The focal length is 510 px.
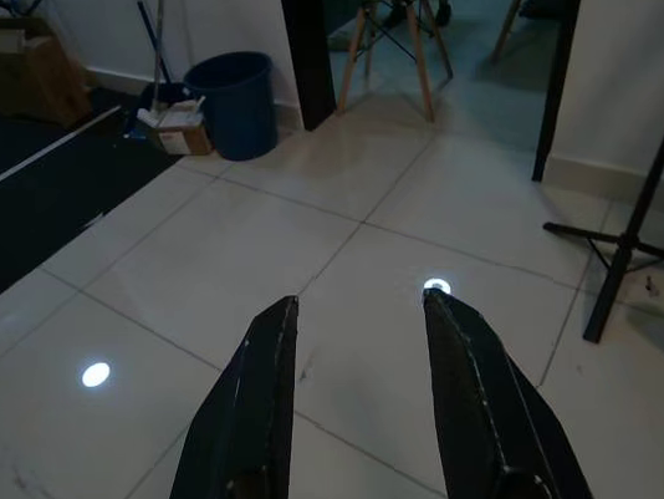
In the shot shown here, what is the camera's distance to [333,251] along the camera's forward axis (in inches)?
48.49

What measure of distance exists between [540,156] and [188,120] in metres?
1.020

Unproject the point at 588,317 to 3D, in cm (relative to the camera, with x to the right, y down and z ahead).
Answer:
(51.7, 13.8, 102.7)

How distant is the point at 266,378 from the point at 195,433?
1.3 centimetres

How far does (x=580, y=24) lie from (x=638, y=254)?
19.97 inches

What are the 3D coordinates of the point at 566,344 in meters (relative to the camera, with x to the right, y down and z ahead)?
(0.456, 0.184, 0.992)

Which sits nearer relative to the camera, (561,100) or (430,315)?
(430,315)

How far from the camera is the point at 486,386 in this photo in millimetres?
78

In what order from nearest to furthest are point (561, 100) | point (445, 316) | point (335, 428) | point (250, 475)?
point (250, 475)
point (445, 316)
point (335, 428)
point (561, 100)

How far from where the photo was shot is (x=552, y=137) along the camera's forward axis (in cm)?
123.7

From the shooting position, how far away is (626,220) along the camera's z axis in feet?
3.940

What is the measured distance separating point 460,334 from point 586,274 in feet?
3.750

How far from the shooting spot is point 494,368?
0.081 m

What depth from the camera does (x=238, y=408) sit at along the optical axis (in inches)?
2.92

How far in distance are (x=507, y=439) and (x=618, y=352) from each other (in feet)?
3.452

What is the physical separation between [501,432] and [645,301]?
1150 millimetres

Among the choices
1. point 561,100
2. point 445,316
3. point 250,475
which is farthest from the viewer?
point 561,100

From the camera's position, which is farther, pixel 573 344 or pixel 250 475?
pixel 573 344

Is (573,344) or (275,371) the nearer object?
(275,371)

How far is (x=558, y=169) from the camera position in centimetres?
127.8

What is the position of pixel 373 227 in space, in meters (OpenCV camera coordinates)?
(0.106, -0.057, 1.277)

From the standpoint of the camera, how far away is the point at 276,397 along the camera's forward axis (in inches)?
3.05

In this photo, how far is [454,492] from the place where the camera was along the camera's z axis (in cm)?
8.0
